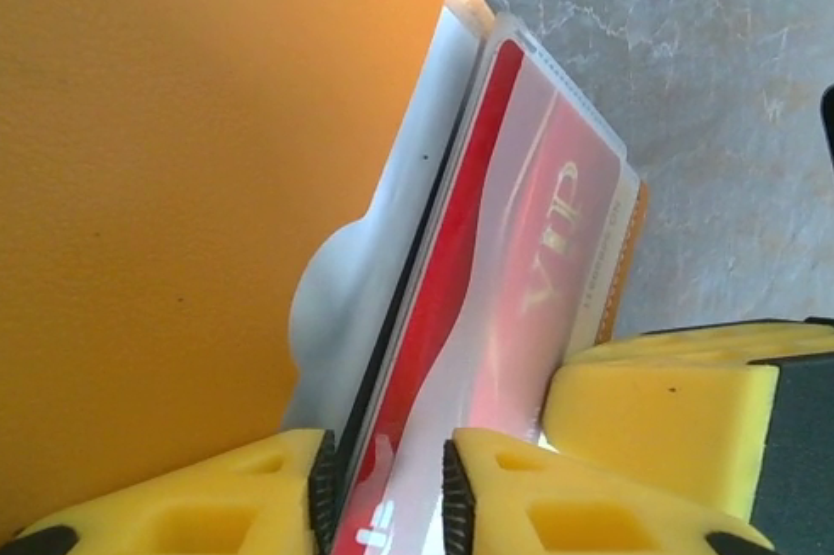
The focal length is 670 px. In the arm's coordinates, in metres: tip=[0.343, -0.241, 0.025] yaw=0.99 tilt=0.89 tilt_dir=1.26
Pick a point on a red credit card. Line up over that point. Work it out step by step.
Red credit card: at (491, 262)
Where the gripper would land: (377, 453)
Gap right in the image ≈ 0.027 m
Gap up in the image ≈ 0.023 m
Image right, in the arm's axes = (cos(yaw), sin(yaw)) = (cos(0.99), sin(0.99)) = (0.549, 0.836)
Image up, in the arm's axes = (-sin(yaw), cos(yaw)) = (-0.836, 0.549)
Move = gap right × image right + gap up × image up = 0.027 × (0.549, 0.836) + 0.023 × (-0.836, 0.549) = (-0.004, 0.035) m
Target = tip + move = (0.343, -0.241) + (-0.004, 0.035) = (0.339, -0.206) m
Distance to move = √((-0.004)² + 0.035²) = 0.035 m
Lined up before moving (within 0.02 m)? 0.035 ≥ 0.02, so no
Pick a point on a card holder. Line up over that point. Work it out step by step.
Card holder: at (135, 177)
Where the gripper would land: (377, 453)
Gap right in the image ≈ -0.029 m
Gap up in the image ≈ 0.044 m
Image right, in the arm's axes = (cos(yaw), sin(yaw)) = (cos(0.99), sin(0.99)) = (0.549, 0.836)
Image up, in the arm's axes = (-sin(yaw), cos(yaw)) = (-0.836, 0.549)
Move = gap right × image right + gap up × image up = -0.029 × (0.549, 0.836) + 0.044 × (-0.836, 0.549) = (-0.053, 0.000) m
Target = tip + move = (0.343, -0.241) + (-0.053, 0.000) = (0.290, -0.241) m
Distance to move = √((-0.053)² + 0.000²) = 0.053 m
Lined up before moving (within 0.02 m)? 0.053 ≥ 0.02, so no
